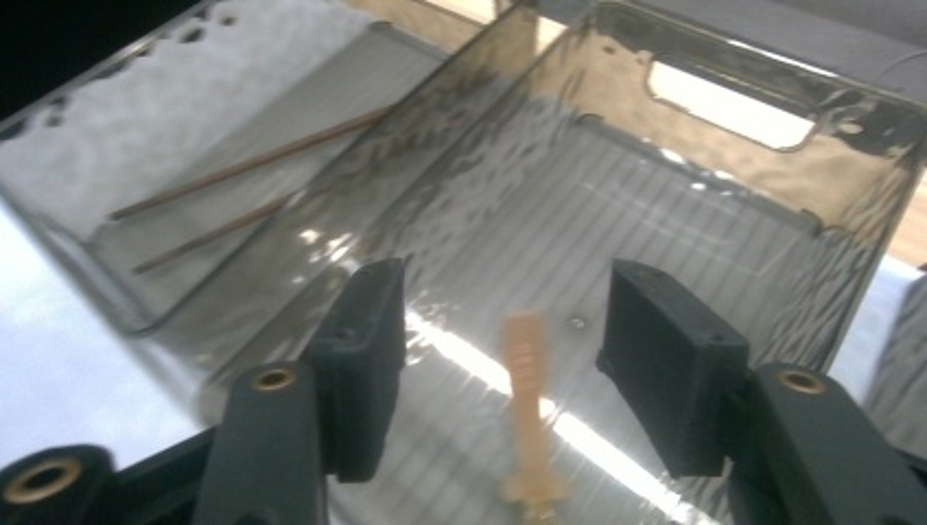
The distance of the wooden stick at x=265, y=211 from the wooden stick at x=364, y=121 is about 3.4 in.
